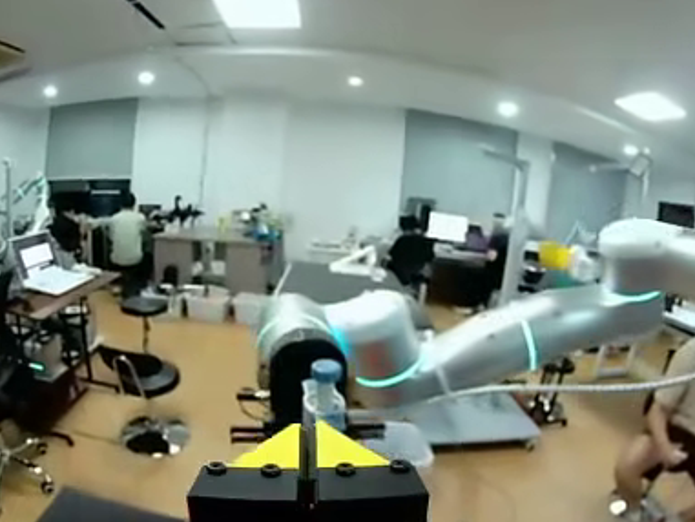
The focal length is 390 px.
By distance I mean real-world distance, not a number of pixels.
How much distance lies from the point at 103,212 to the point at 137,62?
247.2 centimetres

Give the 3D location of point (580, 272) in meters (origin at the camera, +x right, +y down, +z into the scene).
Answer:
(2.476, 0.092, 3.563)

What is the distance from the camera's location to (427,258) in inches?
163.84

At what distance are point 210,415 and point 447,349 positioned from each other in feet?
6.20

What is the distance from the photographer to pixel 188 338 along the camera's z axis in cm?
293.7

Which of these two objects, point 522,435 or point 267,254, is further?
point 267,254

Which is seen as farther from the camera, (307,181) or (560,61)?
(307,181)

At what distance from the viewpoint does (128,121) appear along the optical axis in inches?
183.69

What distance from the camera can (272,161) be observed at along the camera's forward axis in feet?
15.56

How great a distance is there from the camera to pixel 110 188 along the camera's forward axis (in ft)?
15.59

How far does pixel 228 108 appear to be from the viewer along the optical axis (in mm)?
4568

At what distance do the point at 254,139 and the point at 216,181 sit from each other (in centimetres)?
73.3

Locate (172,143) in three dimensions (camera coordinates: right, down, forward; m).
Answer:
(-2.353, -1.650, 4.751)

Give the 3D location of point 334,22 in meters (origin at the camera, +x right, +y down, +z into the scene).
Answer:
(-0.052, -1.905, 2.678)

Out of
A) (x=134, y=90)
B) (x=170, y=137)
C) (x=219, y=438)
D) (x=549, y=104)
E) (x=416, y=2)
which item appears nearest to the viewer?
(x=219, y=438)

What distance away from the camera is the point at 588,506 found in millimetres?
1382

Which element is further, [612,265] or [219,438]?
[219,438]

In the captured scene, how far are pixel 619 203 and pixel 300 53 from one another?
5767 millimetres

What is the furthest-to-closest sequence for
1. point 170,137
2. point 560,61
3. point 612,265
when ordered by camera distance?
point 170,137 > point 560,61 > point 612,265

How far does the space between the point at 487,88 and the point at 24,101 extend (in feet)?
19.46

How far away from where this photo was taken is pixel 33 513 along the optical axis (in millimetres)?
896

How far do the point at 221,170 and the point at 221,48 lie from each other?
188.3 cm

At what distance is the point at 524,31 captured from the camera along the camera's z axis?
2.29 m
